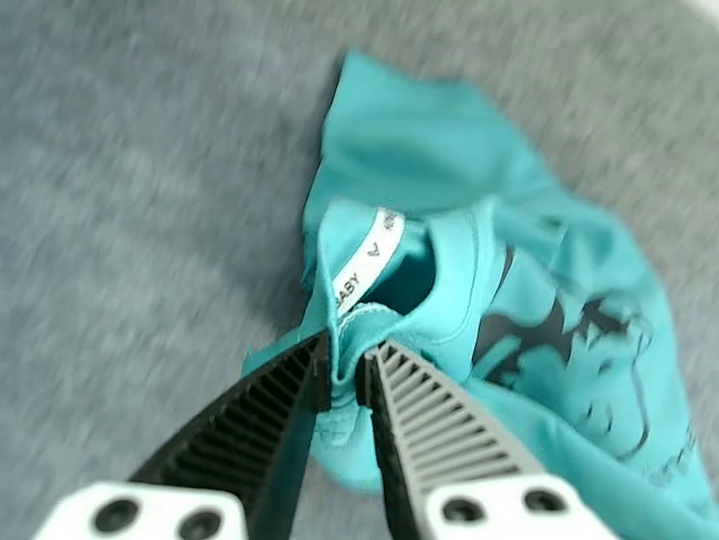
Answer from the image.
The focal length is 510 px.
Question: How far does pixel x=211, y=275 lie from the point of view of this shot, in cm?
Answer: 23.6 cm

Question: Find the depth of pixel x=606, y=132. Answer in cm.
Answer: 25.9 cm

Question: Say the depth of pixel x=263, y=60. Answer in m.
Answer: 0.226 m

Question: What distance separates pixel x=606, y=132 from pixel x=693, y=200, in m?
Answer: 0.064 m

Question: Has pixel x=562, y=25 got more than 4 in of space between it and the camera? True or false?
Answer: True

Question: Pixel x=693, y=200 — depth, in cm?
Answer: 27.2 cm

